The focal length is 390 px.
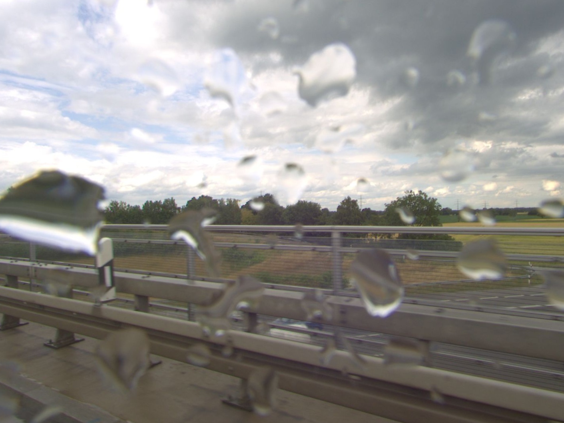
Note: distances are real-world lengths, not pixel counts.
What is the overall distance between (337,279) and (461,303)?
13596mm

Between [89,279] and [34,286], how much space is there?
12.7ft

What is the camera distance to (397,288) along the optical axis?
46.4 meters

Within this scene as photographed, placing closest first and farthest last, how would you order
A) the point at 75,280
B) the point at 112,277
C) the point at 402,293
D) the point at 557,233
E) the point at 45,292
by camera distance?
the point at 557,233 < the point at 112,277 < the point at 75,280 < the point at 45,292 < the point at 402,293

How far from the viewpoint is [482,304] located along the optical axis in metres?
36.5

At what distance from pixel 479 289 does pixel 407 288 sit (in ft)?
25.7

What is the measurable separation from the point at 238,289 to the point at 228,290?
1.26 m

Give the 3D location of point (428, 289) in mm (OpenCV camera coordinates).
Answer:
(17169, 8757, 45098)

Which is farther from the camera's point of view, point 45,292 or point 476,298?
point 476,298

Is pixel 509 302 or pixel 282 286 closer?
pixel 509 302

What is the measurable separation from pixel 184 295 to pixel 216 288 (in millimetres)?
4509

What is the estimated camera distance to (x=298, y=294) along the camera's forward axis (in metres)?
43.1

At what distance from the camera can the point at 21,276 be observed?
16.1ft

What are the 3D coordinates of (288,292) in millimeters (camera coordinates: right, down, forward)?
(779, 8516, 42809)

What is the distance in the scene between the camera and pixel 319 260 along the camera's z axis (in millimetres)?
76582

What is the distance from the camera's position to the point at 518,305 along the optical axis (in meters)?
36.0

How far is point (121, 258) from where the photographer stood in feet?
12.1

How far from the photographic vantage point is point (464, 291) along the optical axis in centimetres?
4280

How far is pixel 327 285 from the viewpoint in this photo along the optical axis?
146 ft

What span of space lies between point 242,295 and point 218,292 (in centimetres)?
565

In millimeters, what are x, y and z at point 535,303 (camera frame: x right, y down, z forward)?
(24199, 8420, 36485)

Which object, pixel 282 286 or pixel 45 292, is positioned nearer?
pixel 45 292

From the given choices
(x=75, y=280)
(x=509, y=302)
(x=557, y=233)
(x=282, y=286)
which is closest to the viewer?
(x=557, y=233)
